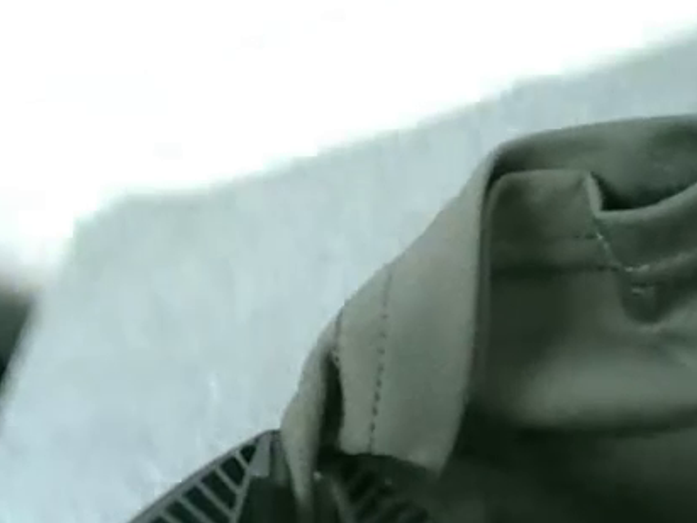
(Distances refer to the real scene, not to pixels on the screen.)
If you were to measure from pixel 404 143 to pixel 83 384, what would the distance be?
0.892 ft

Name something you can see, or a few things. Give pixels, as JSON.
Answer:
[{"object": "shirt", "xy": [599, 372]}]

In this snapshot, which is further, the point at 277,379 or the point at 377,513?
the point at 277,379

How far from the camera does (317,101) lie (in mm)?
521

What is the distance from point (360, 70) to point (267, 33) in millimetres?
63

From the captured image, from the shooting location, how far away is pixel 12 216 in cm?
65.4

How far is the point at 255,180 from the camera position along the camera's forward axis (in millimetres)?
574

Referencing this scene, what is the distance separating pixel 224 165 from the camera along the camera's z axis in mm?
579

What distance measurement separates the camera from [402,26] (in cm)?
47.0

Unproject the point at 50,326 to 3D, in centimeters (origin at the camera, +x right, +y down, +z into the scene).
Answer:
(-22.9, 5.0, 58.5)

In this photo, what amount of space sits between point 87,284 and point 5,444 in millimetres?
136

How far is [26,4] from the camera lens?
0.48 metres

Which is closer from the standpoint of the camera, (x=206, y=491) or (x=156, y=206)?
(x=206, y=491)

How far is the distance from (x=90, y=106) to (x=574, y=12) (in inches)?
12.79

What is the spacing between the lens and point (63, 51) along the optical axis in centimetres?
50.9

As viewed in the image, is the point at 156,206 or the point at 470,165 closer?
the point at 470,165

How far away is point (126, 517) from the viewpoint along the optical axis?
1.401 feet

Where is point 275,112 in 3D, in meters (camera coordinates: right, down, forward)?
(-0.050, -0.101, 0.533)
